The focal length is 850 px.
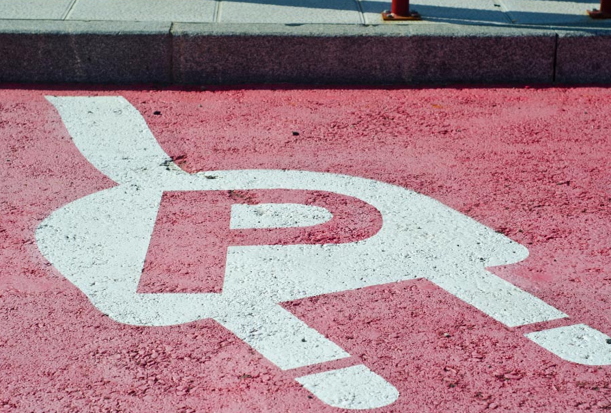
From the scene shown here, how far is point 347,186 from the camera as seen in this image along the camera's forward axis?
15.9ft

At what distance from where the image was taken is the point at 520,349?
3302 millimetres

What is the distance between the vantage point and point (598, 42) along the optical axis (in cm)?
655

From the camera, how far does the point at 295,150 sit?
5.36m

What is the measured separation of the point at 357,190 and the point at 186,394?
6.61 feet

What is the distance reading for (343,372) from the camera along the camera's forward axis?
10.4 feet

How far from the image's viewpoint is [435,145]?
5.46 m

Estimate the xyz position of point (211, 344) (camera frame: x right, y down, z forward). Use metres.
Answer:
(-0.37, 0.55, 3.35)

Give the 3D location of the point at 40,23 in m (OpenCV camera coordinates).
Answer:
(-2.08, -1.43, 6.67)

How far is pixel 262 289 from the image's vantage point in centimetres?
376

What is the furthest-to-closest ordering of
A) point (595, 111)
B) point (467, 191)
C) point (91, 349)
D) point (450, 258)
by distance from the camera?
point (595, 111) → point (467, 191) → point (450, 258) → point (91, 349)

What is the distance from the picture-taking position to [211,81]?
261 inches

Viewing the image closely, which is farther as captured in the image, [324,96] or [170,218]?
[324,96]

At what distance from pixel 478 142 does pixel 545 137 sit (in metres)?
0.46

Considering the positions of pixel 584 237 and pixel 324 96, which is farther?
pixel 324 96

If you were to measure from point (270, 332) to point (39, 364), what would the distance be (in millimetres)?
896

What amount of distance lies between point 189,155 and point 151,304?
179 centimetres

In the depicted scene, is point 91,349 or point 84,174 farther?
point 84,174

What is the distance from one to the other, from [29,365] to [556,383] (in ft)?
6.51

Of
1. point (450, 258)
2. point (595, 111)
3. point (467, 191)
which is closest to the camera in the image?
point (450, 258)

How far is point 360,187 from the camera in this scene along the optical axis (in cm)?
482

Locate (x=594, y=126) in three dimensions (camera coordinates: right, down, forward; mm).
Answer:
(1987, -551, 5780)

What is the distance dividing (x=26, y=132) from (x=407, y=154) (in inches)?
99.5
